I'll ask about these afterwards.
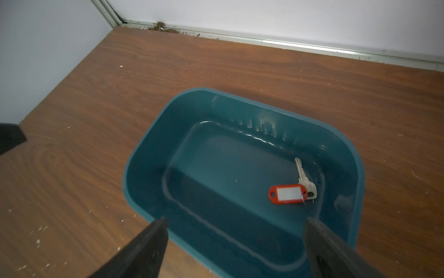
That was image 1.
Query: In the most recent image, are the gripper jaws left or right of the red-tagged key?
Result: Left.
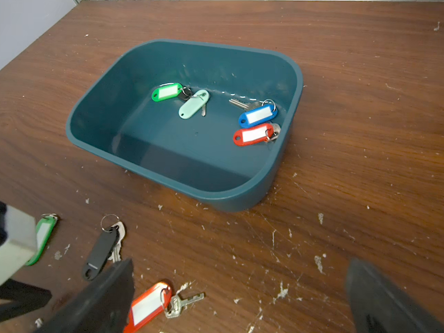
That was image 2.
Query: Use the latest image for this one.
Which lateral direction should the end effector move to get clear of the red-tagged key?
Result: Right.
